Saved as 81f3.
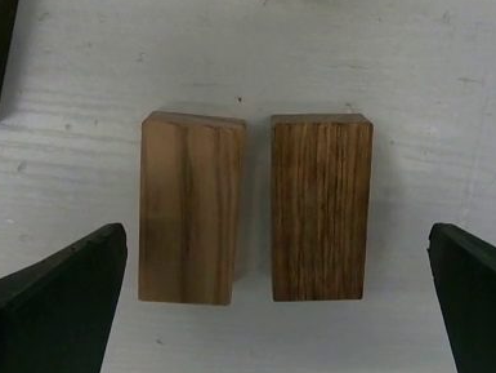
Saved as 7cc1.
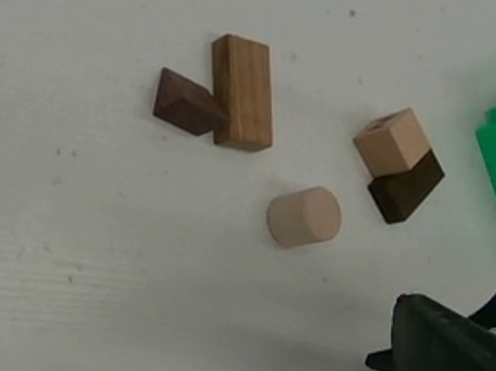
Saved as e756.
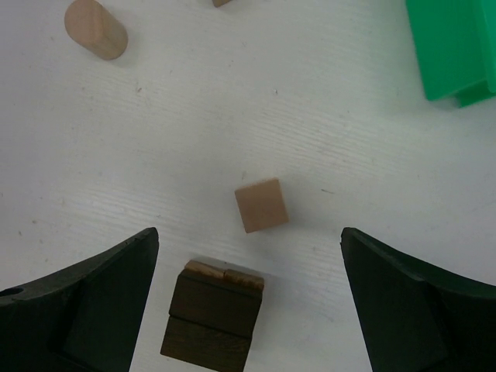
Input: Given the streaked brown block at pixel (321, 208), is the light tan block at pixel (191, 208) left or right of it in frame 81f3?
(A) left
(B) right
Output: (A) left
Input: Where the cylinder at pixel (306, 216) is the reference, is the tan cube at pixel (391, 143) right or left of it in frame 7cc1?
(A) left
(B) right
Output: (B) right
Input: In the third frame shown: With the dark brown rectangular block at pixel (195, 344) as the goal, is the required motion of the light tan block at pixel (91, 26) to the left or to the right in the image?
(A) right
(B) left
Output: (A) right
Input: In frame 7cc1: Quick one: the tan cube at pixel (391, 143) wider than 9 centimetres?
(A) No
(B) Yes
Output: (A) No
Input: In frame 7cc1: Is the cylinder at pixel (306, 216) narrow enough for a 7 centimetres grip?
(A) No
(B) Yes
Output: (B) Yes
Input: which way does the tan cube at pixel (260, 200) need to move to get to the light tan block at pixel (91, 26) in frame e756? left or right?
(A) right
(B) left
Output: (B) left
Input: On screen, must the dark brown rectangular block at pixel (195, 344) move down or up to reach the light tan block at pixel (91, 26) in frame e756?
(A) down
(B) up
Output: (B) up
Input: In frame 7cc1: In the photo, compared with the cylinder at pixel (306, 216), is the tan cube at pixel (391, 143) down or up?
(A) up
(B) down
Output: (A) up
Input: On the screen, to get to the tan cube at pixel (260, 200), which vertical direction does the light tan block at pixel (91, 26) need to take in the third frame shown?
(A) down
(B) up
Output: (A) down
